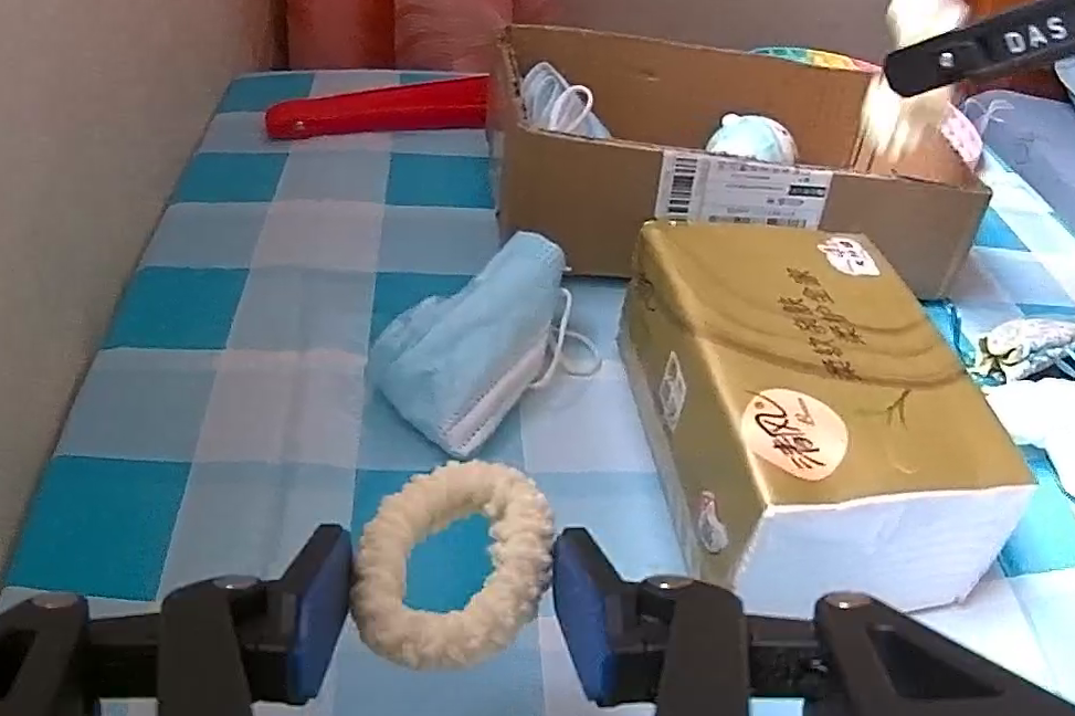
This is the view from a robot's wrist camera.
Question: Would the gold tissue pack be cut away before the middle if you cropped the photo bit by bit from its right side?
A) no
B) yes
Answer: B) yes

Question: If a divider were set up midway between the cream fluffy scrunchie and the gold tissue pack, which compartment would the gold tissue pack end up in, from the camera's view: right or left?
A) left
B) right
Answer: B) right

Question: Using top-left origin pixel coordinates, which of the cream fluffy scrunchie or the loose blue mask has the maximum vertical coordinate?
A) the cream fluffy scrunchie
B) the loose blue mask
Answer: A) the cream fluffy scrunchie

